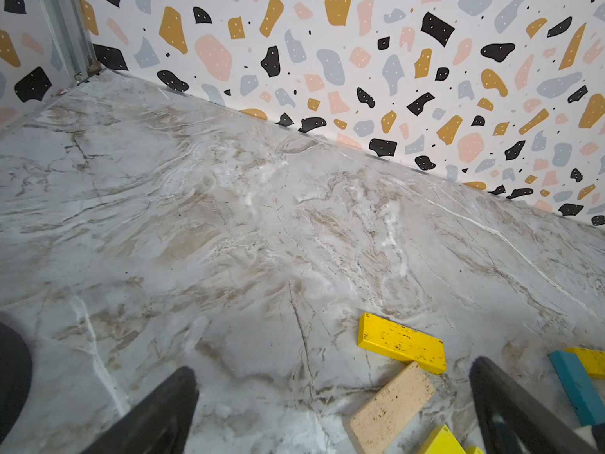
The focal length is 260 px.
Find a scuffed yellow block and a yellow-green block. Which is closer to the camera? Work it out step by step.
Scuffed yellow block: pixel (438, 436), depth ≈ 22.4 cm
Yellow-green block: pixel (389, 339), depth ≈ 26.0 cm
Depths: 22.4 < 26.0
Closer to the camera: scuffed yellow block
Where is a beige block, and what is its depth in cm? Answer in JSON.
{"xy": [384, 417], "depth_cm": 21.6}
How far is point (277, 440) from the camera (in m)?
0.196
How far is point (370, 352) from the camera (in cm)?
26.1
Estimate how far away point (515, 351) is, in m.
0.316
